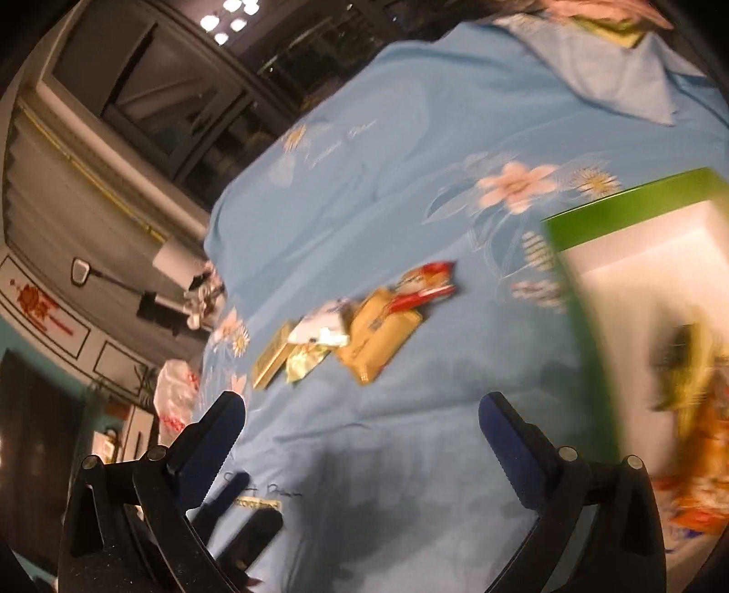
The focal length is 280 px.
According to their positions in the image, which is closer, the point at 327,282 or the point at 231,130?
the point at 327,282

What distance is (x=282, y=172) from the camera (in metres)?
0.543

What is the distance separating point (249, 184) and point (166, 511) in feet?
2.267

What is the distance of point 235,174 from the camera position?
3.750 feet

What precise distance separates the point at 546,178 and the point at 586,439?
0.280 m

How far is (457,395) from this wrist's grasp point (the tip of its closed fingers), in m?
0.111

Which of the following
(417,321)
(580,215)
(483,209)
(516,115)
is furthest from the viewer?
(516,115)

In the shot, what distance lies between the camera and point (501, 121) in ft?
1.152

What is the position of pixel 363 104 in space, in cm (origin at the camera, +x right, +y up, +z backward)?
(0.3, 40.0, -43.7)

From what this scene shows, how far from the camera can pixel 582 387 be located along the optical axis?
143mm

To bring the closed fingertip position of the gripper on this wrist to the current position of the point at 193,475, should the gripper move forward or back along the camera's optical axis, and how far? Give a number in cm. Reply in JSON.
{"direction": "back", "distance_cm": 6.8}

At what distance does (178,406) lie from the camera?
0.746 meters

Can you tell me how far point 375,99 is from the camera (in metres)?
0.426

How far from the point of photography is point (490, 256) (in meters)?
0.257

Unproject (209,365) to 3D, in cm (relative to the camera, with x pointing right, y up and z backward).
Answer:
(-33.7, -11.8, -54.6)

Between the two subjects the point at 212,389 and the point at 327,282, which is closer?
the point at 327,282

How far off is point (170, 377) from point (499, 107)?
1.122 metres

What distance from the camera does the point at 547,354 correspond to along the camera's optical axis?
17.5cm

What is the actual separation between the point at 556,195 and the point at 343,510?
380mm

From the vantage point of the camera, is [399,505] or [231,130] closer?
[399,505]

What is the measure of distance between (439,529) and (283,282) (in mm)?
464

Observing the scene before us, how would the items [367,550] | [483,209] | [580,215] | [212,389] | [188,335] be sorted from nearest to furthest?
[580,215] < [367,550] < [483,209] < [212,389] < [188,335]

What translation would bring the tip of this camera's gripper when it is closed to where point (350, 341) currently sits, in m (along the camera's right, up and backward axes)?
(-0.014, 0.006, -0.155)

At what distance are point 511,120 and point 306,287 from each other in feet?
1.497

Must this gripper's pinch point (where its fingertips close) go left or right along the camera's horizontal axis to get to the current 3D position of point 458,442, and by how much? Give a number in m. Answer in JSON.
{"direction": "right", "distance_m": 0.070}

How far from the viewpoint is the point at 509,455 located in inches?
3.05

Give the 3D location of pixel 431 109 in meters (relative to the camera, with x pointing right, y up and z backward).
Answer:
(0.122, 0.359, -0.395)
